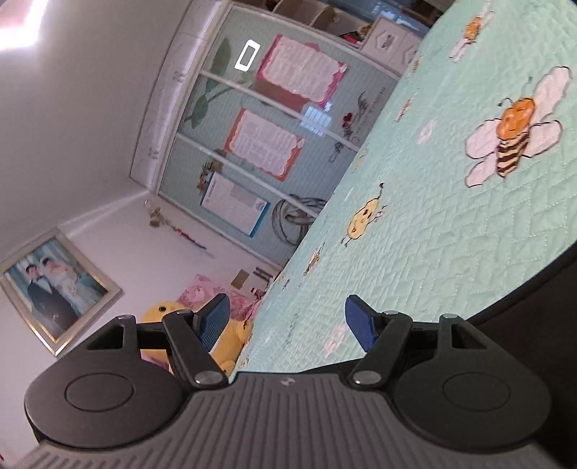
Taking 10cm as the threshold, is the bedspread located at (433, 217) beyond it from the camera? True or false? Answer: true
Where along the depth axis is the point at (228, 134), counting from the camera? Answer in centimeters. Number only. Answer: 224.3
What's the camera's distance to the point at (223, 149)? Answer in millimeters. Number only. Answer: 2314
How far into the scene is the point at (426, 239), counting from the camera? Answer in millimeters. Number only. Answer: 233
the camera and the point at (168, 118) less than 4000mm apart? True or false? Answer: true
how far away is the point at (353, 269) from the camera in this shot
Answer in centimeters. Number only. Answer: 39.6
